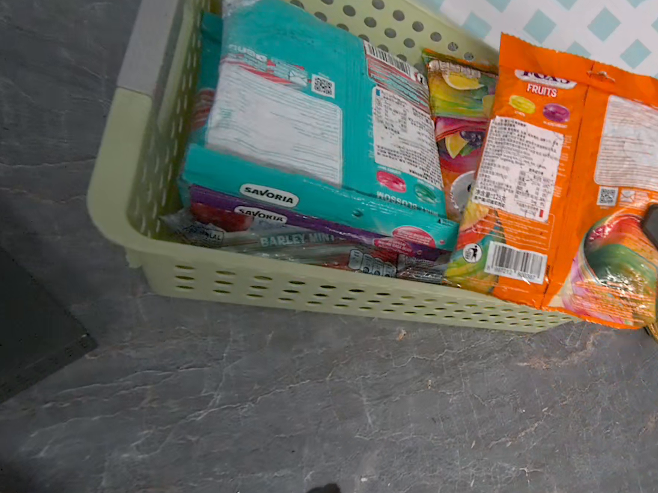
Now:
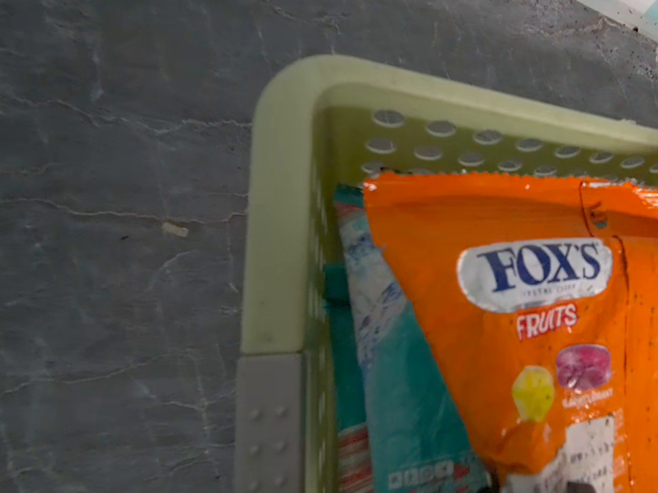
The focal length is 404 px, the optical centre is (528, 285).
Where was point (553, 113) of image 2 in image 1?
out of view
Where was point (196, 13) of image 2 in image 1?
out of view
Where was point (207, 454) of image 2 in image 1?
[100, 102]
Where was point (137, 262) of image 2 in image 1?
out of view
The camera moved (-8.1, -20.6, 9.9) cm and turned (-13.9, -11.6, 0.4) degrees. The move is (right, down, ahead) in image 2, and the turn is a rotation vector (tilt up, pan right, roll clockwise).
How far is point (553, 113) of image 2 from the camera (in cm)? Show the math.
In image 1: out of view, so can't triangulate
Estimated depth ≈ 12.6 cm
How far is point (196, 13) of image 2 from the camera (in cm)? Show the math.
In image 1: out of view, so can't triangulate
Estimated depth ≈ 15.6 cm
